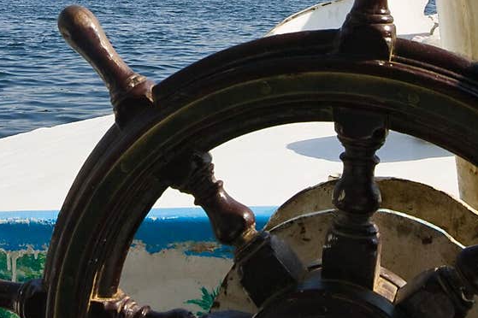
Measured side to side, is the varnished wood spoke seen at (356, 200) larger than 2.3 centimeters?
Yes

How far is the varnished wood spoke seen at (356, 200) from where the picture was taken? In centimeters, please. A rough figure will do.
115

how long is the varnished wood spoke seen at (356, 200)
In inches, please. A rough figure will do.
6

